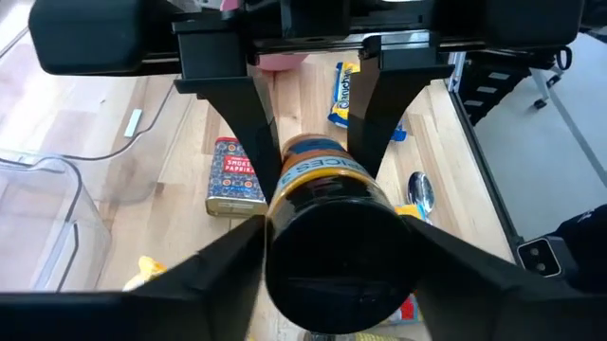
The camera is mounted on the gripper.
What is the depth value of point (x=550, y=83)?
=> Its depth is about 225cm.
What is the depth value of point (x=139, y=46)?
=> Its depth is about 10cm.
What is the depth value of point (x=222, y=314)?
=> Its depth is about 7cm.
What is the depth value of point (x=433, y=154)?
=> Its depth is about 46cm.
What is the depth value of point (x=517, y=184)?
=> Its depth is about 166cm.
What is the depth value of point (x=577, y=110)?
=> Its depth is about 212cm.
